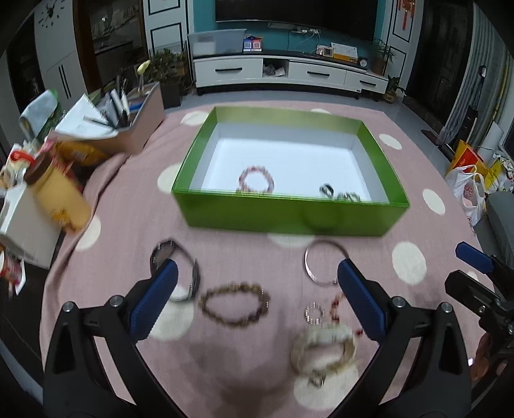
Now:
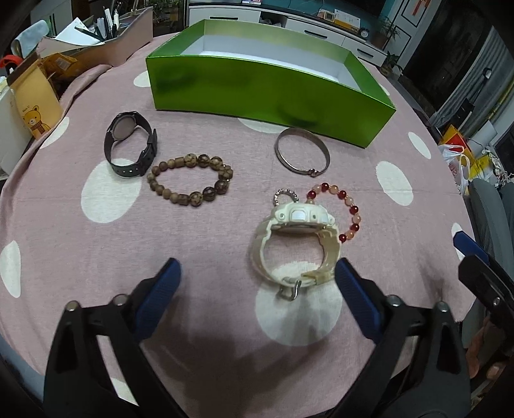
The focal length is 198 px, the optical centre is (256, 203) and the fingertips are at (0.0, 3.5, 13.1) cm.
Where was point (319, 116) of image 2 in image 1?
[339, 222]
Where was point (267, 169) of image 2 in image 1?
[297, 287]
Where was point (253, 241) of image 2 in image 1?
[291, 352]
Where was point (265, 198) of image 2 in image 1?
[298, 314]
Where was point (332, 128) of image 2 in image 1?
[352, 229]
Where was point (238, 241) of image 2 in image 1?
[280, 351]
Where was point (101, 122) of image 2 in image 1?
[135, 233]
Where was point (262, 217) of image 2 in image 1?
[297, 331]
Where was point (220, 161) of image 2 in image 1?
[259, 289]
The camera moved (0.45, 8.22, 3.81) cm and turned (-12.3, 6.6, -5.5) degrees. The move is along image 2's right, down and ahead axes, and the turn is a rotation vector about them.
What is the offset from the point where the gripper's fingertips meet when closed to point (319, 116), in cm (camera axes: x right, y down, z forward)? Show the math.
In image 1: (339, 222)
Lens distortion: too large to triangulate
Depth ≈ 19.6 cm
Right of the camera ≈ 7.0 cm
Down from the camera ≈ -9.6 cm
Offset = (right, down, depth) - fingertips = (7.0, -9.6, 19.6) - (0.0, 3.5, 13.1) = (7.0, -13.1, 6.5) cm
Between the fingers? no
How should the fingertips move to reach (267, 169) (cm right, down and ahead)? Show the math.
In image 1: (297, 287)
Lens distortion: too large to triangulate
Depth ≈ 18.4 cm
Right of the camera = (x - centre x) * depth / focal length = (267 - 256) * 18.4 / 198 = 1.0 cm
Down from the camera = (y - centre y) * depth / focal length = (169 - 203) * 18.4 / 198 = -3.2 cm
Offset = (right, down, depth) - fingertips = (1.0, -3.2, 18.4) - (0.0, 3.5, 13.1) = (1.0, -6.7, 5.3) cm
Between the fingers? no
